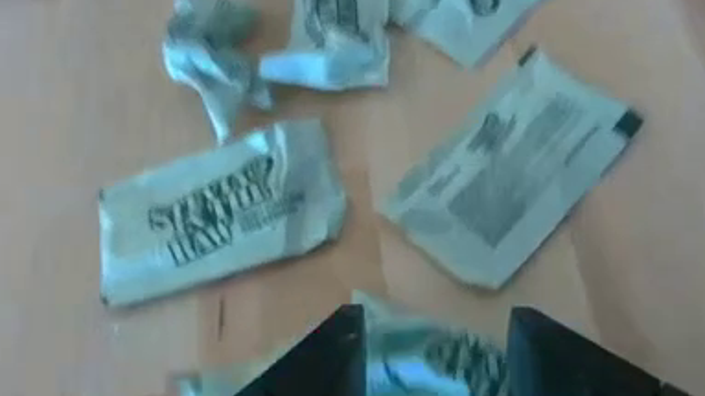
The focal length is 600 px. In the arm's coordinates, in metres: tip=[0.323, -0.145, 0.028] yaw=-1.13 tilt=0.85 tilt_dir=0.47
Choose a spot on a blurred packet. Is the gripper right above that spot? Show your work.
Blurred packet: at (435, 374)
Spot straight below the gripper: (436, 358)
Gap right in the picture ≈ -0.001 m
Gap up in the picture ≈ -0.004 m
Picture right, in the arm's axes = (cos(yaw), sin(yaw)) = (cos(-1.13), sin(-1.13)) = (0.427, -0.904)
Picture up, in the arm's axes = (-sin(yaw), cos(yaw)) = (0.904, 0.427)
Move = gap right × picture right + gap up × picture up = -0.001 × (0.427, -0.904) + (-0.004) × (0.904, 0.427) = (-0.004, -0.001) m
Goal = tip + move = (0.323, -0.145) + (-0.004, -0.001) = (0.319, -0.146) m
Length of the move = √((-0.004)² + (-0.001)²) = 0.004 m
Lined up (within 0.02 m)? 0.004 < 0.02, so yes
